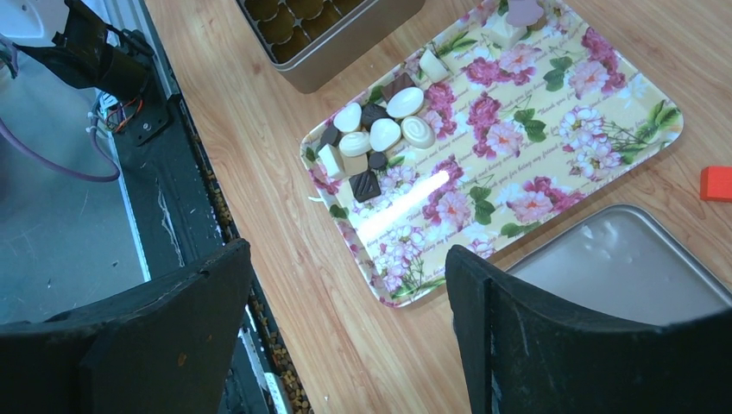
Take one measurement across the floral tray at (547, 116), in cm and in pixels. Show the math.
Physical size ≈ 29.6 cm
Opposite edges: (336, 223), (614, 50)
Apparent size = √((614 - 336)² + (223 - 50)²) = 327 px
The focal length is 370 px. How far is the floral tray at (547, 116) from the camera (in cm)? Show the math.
Depth = focal length × physical size / apparent size = 370 × 29.6 / 327 = 33.5 cm
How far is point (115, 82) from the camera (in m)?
0.50
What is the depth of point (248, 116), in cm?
47.2
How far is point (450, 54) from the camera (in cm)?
38.5
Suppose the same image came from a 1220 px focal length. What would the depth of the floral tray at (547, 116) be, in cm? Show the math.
Depth = focal length × physical size / apparent size = 1220 × 29.6 / 327 = 110.4 cm
